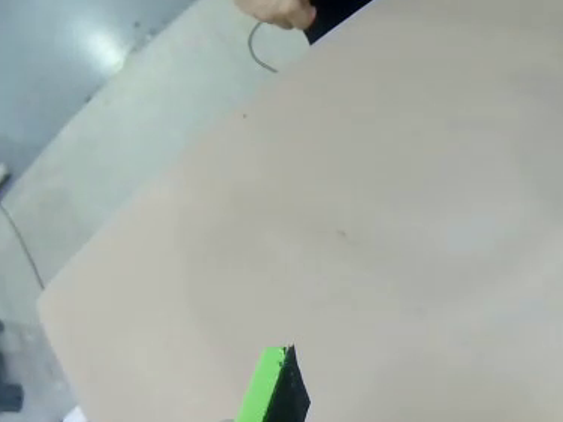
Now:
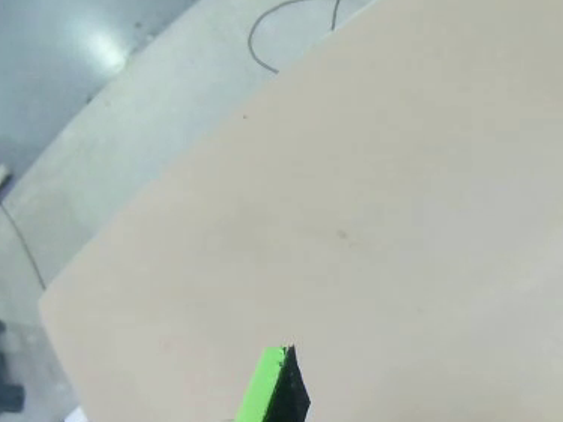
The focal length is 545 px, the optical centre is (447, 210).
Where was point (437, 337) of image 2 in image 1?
[437, 337]
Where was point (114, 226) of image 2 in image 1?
[113, 225]
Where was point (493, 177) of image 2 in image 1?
[493, 177]
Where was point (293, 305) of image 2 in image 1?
[292, 305]
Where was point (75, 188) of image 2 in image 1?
[74, 187]
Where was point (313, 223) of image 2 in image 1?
[312, 222]
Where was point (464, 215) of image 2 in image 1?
[464, 215]
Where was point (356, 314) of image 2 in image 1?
[356, 314]
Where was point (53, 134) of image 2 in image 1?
[52, 133]
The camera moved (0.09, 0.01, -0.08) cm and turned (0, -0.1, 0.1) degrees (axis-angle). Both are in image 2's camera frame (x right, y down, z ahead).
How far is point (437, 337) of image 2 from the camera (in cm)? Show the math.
Same point in image 1: (437, 337)
Lens distortion: small
With the camera's turn undone = (437, 337) rotated by (0, 0.1, -0.1) degrees = (438, 337)
Disparity in x = 438 − 437 = 1 px, too small to triangulate
Estimated depth ≈ 42.6 cm
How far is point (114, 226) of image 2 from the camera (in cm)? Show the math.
Same point in image 1: (113, 225)
Lens distortion: too large to triangulate
Estimated depth ≈ 47.7 cm
